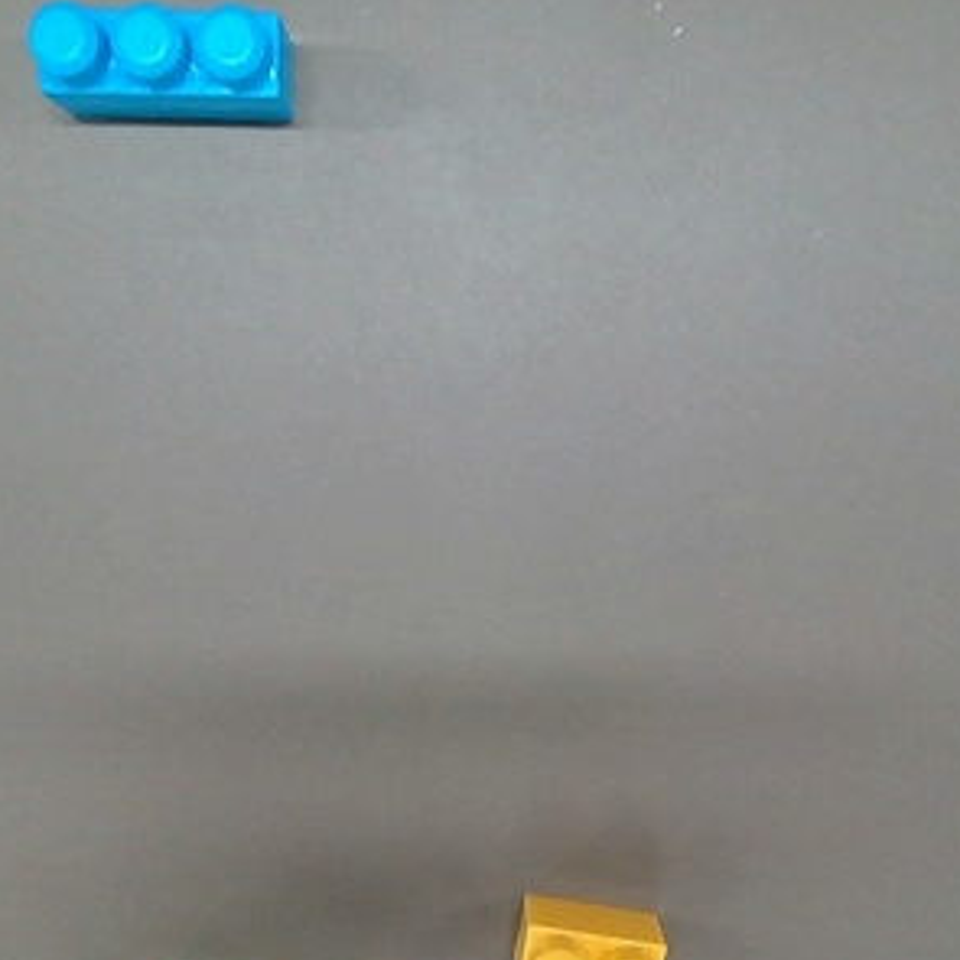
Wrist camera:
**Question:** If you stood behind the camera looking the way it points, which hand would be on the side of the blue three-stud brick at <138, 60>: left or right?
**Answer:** Left.

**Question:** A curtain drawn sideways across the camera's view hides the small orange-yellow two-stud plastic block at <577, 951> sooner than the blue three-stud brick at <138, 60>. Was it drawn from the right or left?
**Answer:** Right.

